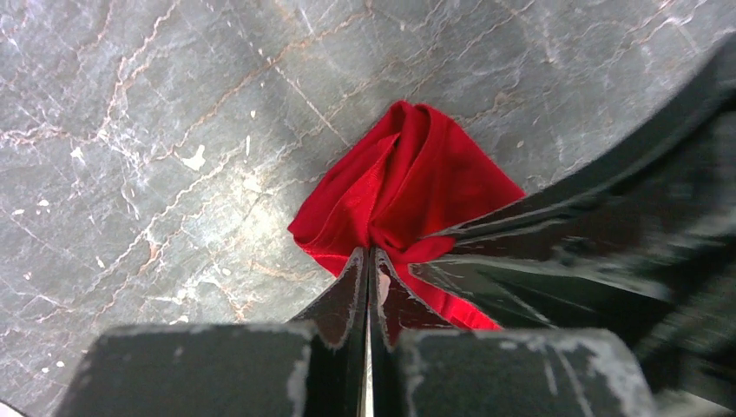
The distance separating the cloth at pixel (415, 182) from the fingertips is 3.6 cm.
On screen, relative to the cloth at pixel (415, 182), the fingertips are lower.
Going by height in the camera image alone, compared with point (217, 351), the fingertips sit higher.
